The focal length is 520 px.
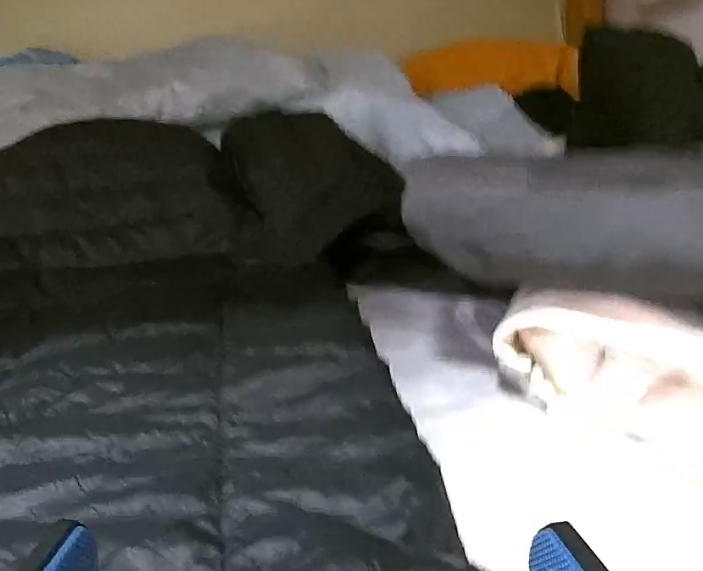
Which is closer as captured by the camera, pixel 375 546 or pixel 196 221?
pixel 375 546

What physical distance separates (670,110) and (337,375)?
1.740ft

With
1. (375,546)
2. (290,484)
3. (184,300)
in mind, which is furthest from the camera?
(184,300)

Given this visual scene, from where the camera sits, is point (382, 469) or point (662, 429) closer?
point (382, 469)

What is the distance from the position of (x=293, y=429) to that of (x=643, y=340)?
0.189 meters

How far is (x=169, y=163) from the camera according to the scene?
52.0cm

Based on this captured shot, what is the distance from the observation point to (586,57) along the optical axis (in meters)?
0.649

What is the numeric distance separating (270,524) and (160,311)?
25.0 cm

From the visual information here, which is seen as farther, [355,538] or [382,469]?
[382,469]

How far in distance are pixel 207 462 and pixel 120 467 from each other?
42 millimetres

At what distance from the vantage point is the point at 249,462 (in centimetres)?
22.3

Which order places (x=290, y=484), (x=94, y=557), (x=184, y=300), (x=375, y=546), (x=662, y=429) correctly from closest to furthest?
1. (x=94, y=557)
2. (x=375, y=546)
3. (x=290, y=484)
4. (x=662, y=429)
5. (x=184, y=300)

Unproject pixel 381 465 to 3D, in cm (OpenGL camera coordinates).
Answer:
(1.4, -7.8, -21.7)

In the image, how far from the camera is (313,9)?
1009 mm

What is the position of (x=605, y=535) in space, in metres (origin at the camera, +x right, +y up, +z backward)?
(0.114, -0.104, -0.190)

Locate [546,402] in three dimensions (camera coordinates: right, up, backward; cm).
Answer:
(11.3, -6.4, -28.1)

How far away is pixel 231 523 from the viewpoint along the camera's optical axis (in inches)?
7.17

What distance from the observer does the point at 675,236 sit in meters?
0.215

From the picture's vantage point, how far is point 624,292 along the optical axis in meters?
0.242

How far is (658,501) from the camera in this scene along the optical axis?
20.4cm

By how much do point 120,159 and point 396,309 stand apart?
336 mm

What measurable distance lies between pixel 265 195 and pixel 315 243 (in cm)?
8.5

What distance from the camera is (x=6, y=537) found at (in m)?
0.163
